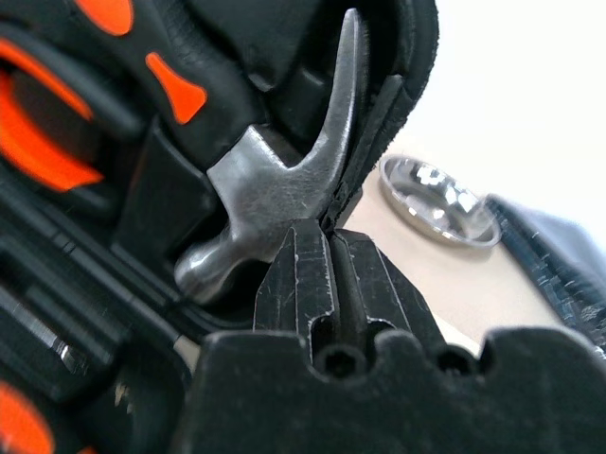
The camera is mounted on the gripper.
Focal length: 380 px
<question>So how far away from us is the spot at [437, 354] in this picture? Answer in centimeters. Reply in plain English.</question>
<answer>The distance from the camera to the spot at [437, 354] is 6.6 centimeters.</answer>
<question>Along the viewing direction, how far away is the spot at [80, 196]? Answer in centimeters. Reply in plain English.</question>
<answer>The spot at [80, 196] is at a depth of 14.8 centimeters.</answer>
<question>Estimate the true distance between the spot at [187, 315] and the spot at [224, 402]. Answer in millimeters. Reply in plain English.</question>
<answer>Measured in 3D, the distance from the spot at [187, 315] to the spot at [224, 402] is 111 millimeters.</answer>
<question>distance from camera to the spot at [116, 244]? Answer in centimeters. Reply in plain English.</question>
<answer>In this image, the depth of the spot at [116, 244] is roughly 15.4 centimeters.</answer>
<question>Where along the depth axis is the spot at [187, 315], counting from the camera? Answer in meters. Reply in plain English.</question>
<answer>The distance between the lens and the spot at [187, 315] is 0.156 meters.</answer>
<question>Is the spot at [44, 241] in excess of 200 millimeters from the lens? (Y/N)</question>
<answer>N</answer>
